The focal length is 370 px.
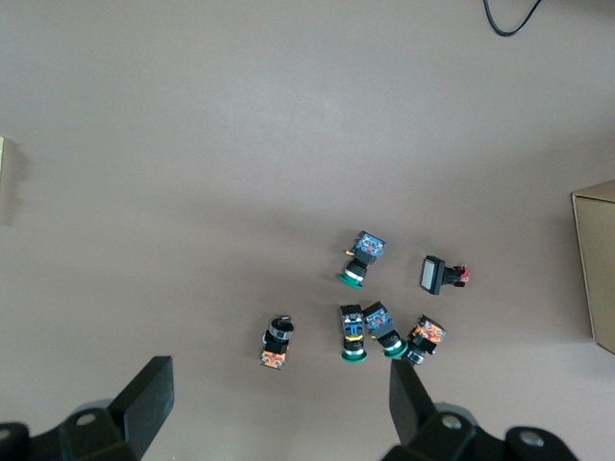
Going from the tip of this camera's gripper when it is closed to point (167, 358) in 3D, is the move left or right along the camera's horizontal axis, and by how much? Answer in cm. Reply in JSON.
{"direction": "left", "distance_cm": 4.7}

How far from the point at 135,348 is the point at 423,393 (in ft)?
1.820

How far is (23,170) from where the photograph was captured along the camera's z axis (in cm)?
51.7

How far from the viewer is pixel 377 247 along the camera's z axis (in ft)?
1.705

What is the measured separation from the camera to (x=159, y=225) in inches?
21.00

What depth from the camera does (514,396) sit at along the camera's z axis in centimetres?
59.3

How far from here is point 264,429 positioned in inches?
23.49

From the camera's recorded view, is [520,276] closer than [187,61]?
No

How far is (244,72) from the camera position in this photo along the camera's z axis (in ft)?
1.633

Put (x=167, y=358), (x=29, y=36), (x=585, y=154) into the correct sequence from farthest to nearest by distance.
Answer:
(x=585, y=154)
(x=29, y=36)
(x=167, y=358)

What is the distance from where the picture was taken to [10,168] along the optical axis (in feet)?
1.693

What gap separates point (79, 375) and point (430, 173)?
2.013ft

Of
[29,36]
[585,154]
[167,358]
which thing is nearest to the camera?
[167,358]

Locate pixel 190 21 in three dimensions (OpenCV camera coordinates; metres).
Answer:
(-0.157, -0.277, 0.485)

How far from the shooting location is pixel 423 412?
0.113 metres

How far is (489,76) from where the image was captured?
0.504 metres

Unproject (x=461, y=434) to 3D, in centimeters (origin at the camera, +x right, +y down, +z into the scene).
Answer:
(4.1, 5.4, 9.9)

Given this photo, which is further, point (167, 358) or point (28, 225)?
point (28, 225)

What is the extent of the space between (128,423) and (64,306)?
0.542 metres

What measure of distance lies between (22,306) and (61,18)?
41.2 cm

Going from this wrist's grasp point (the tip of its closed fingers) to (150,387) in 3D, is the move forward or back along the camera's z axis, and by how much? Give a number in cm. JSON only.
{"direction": "back", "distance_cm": 3.7}

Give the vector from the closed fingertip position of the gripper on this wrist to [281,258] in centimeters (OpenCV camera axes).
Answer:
(-3.1, -2.1, 38.1)

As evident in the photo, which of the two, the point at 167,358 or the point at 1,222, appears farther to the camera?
the point at 1,222

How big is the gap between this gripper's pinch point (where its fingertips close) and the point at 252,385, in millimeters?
463

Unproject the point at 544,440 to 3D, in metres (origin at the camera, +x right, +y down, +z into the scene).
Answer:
(0.060, 0.053, 0.094)

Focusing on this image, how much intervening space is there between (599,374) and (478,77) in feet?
1.650

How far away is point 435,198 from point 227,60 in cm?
34.5
